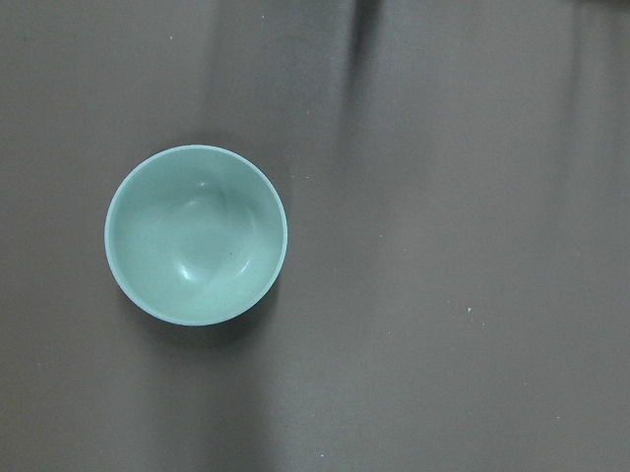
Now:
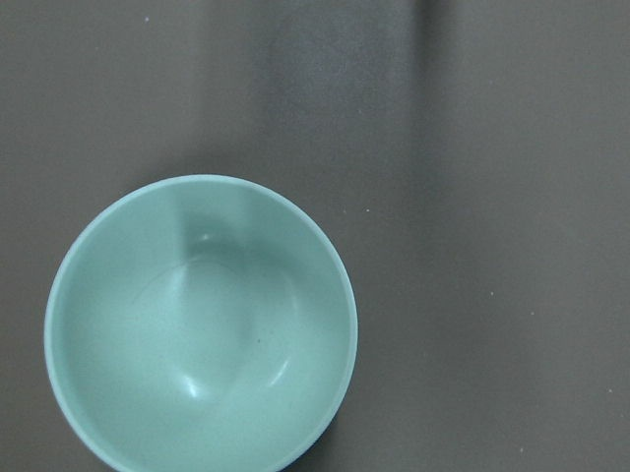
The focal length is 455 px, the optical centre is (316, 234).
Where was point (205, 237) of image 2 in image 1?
[201, 184]
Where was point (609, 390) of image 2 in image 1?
[447, 301]
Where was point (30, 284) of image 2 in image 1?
[86, 207]
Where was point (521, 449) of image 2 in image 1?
[388, 332]
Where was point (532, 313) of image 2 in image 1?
[404, 250]
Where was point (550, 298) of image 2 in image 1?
[417, 242]
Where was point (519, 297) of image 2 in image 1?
[397, 239]
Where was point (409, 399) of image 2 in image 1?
[322, 297]
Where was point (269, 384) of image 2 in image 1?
[235, 279]
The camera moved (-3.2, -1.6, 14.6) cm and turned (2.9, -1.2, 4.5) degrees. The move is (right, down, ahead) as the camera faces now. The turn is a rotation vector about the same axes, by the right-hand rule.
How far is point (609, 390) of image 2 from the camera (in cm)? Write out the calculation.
Match in image 1: (447, 301)
Lens distortion: small
Corrected for the turn = (447, 301) rotated by (-2.9, 1.2, -4.5) degrees = (464, 314)
Parallax in x = 464 - 609 = -145 px
Pixels from centre = 464 - 316 = 148 px
Depth = (focal length * move right - pixels from centre * move ahead) / parallax = (455 * (-3.2) - 148 * 14.6) / (-145) = (-1456 - 2160.8) / (-145) = -3616.8 / (-145) = 24.9 cm
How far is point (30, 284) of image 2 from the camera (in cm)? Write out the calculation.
Match in image 1: (86, 207)
Lens distortion: small
Corrected for the turn = (86, 207) rotated by (-2.9, 1.2, -4.5) degrees = (98, 248)
Parallax in x = 98 - 30 = 68 px
Pixels from centre = 98 - 316 = -218 px
Depth = (focal length * move right - pixels from centre * move ahead) / parallax = (455 * (-3.2) - (-218) * 14.6) / 68 = (-1456 - (-3182.8)) / 68 = 1726.8 / 68 = 25.4 cm
